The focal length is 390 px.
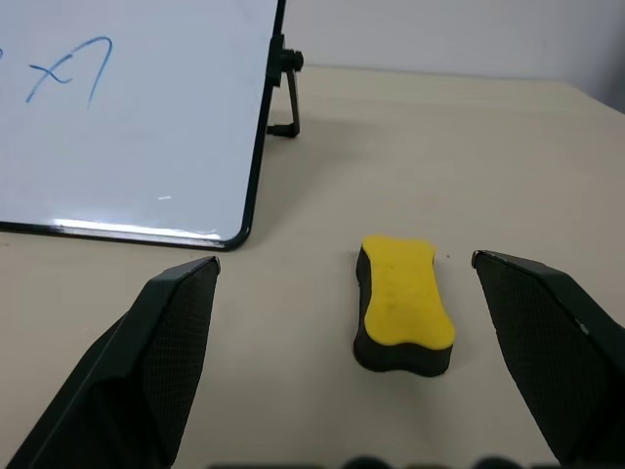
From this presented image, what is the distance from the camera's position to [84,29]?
0.857ft

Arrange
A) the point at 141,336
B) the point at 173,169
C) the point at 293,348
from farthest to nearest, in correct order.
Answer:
the point at 173,169
the point at 293,348
the point at 141,336

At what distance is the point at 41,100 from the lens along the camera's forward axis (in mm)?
247

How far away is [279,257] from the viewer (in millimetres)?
223

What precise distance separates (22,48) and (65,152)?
89mm

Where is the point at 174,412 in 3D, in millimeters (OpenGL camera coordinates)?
(-25, -34, -73)

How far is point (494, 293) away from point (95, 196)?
222 millimetres

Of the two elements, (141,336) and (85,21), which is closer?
(141,336)

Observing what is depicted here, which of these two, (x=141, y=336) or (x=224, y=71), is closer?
(x=141, y=336)

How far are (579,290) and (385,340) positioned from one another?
9.5 cm

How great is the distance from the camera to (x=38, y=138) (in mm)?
239

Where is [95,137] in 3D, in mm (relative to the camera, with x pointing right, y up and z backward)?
(-133, 61, -239)

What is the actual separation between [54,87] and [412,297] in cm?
25.8

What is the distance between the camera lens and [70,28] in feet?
0.857

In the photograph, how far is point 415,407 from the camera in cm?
15.6

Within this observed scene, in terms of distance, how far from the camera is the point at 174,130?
24.1 centimetres

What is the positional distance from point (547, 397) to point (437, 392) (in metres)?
0.095

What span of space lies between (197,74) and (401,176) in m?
0.169

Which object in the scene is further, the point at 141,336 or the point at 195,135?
the point at 195,135

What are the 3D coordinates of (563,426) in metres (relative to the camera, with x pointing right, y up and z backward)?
(0.046, -0.035, -0.069)

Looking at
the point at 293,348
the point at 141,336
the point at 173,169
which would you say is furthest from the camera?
the point at 173,169

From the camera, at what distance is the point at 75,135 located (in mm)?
240

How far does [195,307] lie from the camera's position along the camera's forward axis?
8.6 centimetres
